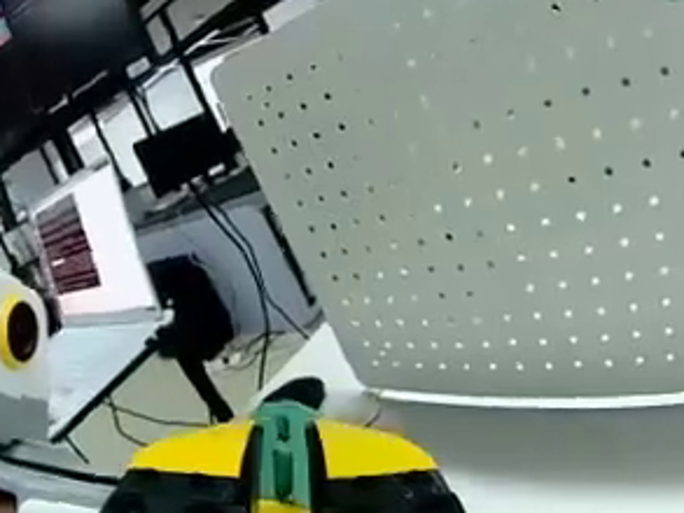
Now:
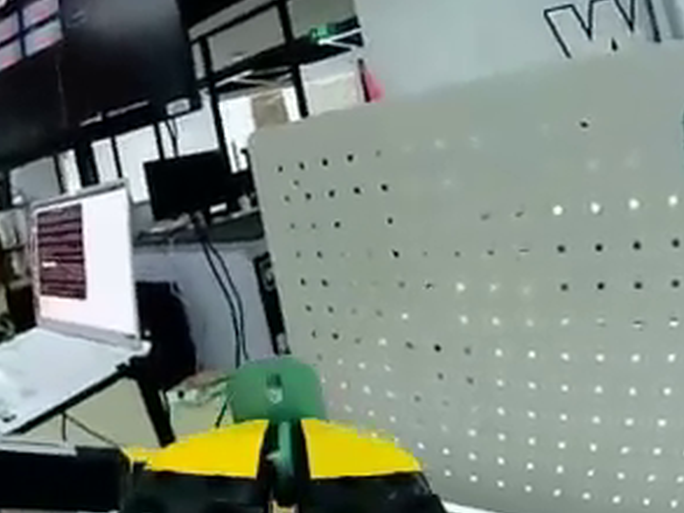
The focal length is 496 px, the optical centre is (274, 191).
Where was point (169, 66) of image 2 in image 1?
[121, 31]
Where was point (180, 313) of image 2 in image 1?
[206, 282]
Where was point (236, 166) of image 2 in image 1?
[225, 125]
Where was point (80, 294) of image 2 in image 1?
[94, 282]
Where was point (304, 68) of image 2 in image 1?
[267, 14]
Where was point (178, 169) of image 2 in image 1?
[167, 141]
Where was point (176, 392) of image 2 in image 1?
[220, 360]
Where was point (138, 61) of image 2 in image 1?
[90, 34]
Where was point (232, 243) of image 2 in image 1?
[236, 199]
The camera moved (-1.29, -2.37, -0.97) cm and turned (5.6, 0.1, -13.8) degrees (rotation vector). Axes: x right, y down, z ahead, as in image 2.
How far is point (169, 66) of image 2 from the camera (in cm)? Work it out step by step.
In image 1: (121, 31)
Lens distortion: too large to triangulate
Depth by eye ≈ 56.9 cm
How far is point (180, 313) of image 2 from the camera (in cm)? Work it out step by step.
In image 1: (206, 282)
Lens distortion: small
Corrected for the turn = (206, 282) rotated by (-5.6, -0.1, 13.8) degrees = (178, 313)
Shift in x = 178 − 180 = -2 px, too small to triangulate
Depth by eye ≈ 262.6 cm
